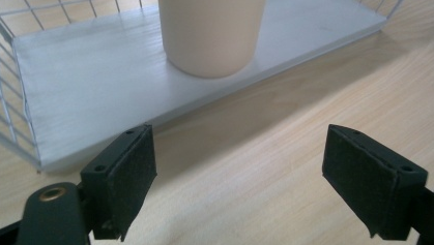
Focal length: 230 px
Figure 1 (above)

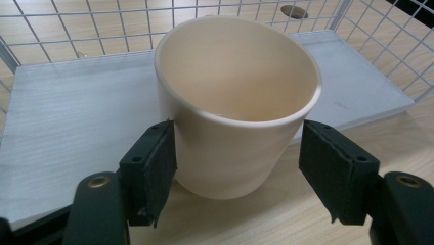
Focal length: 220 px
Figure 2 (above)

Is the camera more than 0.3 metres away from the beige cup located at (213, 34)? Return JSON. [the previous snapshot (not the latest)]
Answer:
{"result": false}
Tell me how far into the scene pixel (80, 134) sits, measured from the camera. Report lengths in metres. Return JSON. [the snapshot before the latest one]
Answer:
{"result_m": 0.157}
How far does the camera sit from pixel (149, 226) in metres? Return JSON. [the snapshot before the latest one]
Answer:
{"result_m": 0.141}
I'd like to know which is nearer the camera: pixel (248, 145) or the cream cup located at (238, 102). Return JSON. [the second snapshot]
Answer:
{"result": "pixel (248, 145)"}
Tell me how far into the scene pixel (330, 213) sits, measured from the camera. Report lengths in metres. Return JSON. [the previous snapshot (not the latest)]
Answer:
{"result_m": 0.155}
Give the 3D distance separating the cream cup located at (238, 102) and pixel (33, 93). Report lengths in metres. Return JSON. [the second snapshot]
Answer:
{"result_m": 0.181}
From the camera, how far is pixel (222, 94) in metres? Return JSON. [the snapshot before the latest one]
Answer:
{"result_m": 0.202}
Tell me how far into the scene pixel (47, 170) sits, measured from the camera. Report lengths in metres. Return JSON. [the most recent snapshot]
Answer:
{"result_m": 0.156}
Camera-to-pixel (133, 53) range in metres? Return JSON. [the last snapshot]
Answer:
{"result_m": 0.242}
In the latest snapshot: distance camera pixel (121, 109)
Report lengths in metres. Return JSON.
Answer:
{"result_m": 0.195}
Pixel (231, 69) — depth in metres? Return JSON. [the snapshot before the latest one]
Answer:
{"result_m": 0.197}
